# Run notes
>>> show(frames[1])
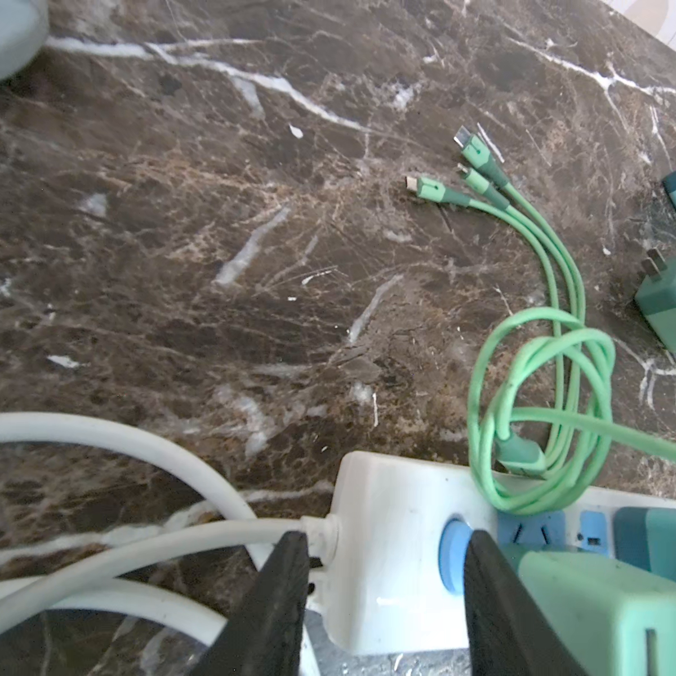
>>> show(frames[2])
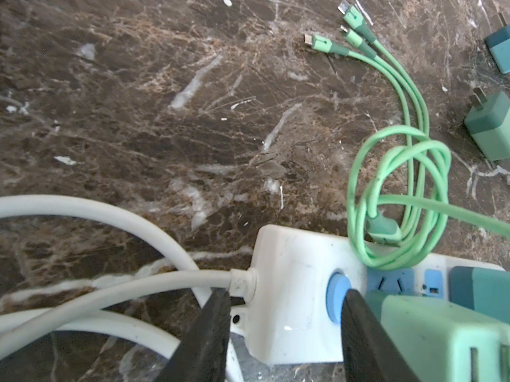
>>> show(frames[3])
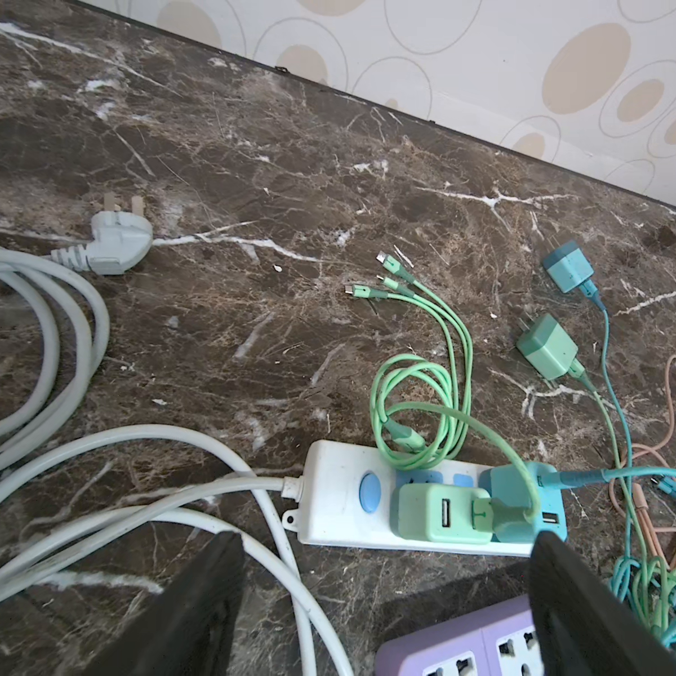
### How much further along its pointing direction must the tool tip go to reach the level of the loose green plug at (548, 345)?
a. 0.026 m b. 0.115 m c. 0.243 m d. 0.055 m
c

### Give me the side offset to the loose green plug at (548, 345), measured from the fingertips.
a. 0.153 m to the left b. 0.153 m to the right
b

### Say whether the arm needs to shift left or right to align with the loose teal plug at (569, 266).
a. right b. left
a

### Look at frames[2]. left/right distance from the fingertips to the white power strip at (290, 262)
0.004 m to the right

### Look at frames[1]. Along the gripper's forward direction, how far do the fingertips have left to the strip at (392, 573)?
0.010 m

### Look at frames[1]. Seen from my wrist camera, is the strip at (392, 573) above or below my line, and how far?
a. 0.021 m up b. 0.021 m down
b

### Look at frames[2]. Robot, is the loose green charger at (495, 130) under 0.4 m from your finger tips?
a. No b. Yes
b

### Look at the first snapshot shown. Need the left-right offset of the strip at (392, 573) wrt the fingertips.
0.003 m to the right

